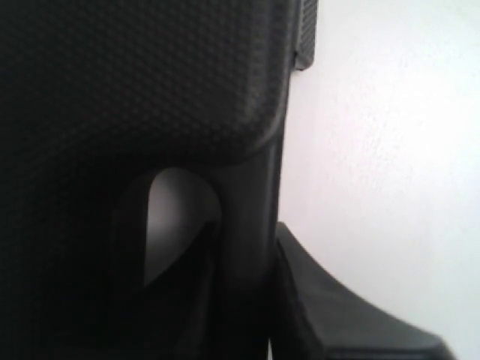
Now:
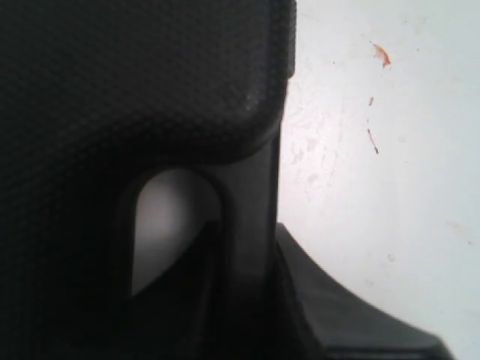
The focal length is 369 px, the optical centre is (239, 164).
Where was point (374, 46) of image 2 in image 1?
out of view
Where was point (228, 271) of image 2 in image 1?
moved
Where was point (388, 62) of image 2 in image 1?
out of view
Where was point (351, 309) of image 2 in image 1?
on the gripper
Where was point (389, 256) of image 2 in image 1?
out of view
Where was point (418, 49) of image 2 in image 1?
out of view
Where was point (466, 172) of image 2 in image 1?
out of view
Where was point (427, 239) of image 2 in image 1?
out of view
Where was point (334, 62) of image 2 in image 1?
out of view
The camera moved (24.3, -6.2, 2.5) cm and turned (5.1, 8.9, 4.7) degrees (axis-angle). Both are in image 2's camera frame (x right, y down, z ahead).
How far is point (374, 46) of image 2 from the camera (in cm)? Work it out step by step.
In image 1: out of view, so can't triangulate
Depth ≈ 13.2 cm
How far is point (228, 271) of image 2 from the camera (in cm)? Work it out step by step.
In image 1: it moved, so can't triangulate
Depth ≈ 8.8 cm
